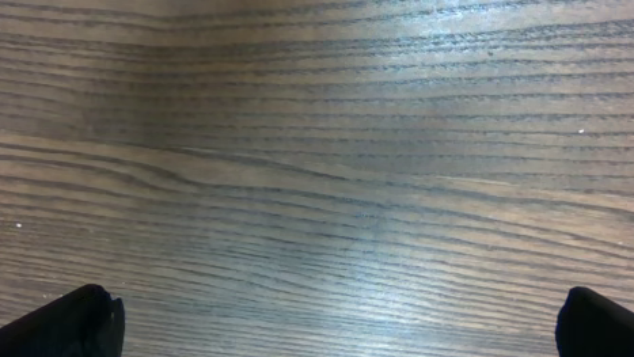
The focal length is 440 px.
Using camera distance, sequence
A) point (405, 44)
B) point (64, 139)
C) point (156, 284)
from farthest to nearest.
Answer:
point (156, 284) → point (64, 139) → point (405, 44)

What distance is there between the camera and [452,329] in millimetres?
205

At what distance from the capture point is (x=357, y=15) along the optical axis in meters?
0.155

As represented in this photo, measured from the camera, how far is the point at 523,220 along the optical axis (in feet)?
0.598

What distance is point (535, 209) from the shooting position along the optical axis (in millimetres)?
180

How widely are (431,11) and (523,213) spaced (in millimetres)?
91

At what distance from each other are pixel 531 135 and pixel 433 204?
4.6 cm

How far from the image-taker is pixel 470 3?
152 millimetres

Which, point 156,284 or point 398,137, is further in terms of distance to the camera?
point 156,284

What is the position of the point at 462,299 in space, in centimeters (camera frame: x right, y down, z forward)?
(6.5, 5.4, 19.8)

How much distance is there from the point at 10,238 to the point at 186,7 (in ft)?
0.434

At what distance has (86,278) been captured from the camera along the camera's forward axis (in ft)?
0.672

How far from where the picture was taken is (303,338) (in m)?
0.211

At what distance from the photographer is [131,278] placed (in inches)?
8.01

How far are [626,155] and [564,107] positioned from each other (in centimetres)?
3.3

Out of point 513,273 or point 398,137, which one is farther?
point 513,273

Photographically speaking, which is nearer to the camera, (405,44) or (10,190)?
(405,44)

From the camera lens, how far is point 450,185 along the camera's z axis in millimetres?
178

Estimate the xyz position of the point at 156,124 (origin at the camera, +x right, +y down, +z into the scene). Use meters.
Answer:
(-0.063, -0.022, 0.175)

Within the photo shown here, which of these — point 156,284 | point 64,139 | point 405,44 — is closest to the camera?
point 405,44

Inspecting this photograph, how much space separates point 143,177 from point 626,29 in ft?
0.633

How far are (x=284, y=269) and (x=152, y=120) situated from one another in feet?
0.276

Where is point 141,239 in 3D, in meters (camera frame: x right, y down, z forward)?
(-0.076, 0.026, 0.195)
